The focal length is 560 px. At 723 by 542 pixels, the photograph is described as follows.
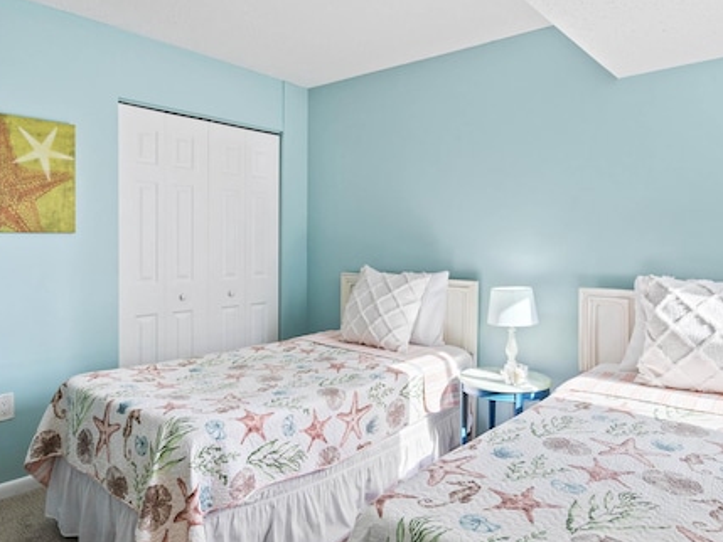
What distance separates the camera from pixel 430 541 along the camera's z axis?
4.01 ft

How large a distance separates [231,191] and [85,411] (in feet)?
6.15

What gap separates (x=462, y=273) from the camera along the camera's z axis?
3.45 metres

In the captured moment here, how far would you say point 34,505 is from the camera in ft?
8.89

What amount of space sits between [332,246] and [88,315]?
173 centimetres

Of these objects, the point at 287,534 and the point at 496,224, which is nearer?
the point at 287,534

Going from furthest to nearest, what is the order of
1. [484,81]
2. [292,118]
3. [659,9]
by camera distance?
1. [292,118]
2. [484,81]
3. [659,9]

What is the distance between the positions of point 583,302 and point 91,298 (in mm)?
2596

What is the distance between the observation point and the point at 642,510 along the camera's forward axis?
4.35ft

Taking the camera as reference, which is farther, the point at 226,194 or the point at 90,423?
the point at 226,194

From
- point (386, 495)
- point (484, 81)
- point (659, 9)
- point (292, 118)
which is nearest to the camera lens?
point (386, 495)

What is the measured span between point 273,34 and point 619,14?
184 cm

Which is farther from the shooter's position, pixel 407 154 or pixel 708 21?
pixel 407 154

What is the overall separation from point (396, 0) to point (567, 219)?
1.46 metres

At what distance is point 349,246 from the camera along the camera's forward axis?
13.2 ft

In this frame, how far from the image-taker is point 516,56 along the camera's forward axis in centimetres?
315

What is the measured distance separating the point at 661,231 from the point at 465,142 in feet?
3.94

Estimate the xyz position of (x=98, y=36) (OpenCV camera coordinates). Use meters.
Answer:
(-1.43, -1.28, 2.93)

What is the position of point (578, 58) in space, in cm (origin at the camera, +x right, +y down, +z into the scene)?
(116, -114, 293)

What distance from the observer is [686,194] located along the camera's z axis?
2.68 m

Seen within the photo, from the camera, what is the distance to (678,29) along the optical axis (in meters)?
2.19

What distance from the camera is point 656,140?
8.98 ft

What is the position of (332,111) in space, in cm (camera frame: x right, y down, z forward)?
(-21, -118, 406)
